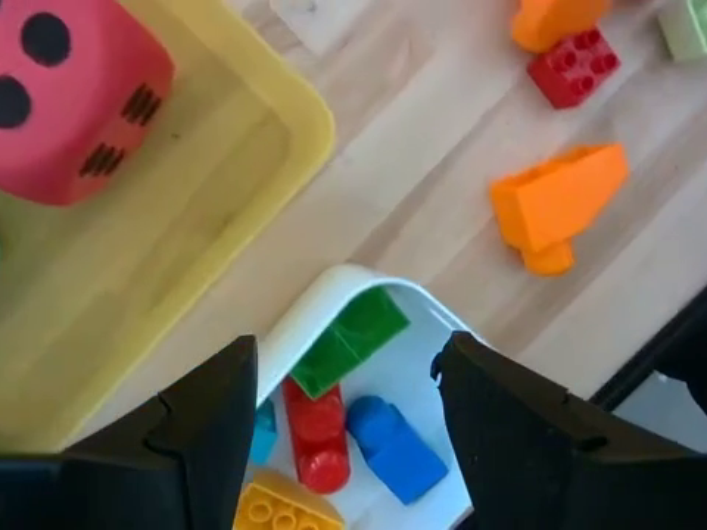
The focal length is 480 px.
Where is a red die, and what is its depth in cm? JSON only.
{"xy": [24, 83], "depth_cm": 15.9}
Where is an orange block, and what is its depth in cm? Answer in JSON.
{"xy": [551, 199], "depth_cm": 24.6}
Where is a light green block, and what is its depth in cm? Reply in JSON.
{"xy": [701, 27], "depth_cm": 24.8}
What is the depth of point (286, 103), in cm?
24.7
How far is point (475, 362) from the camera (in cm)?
8.8
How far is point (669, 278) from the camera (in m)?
0.300
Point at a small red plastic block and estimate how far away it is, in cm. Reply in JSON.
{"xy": [570, 71], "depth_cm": 24.6}
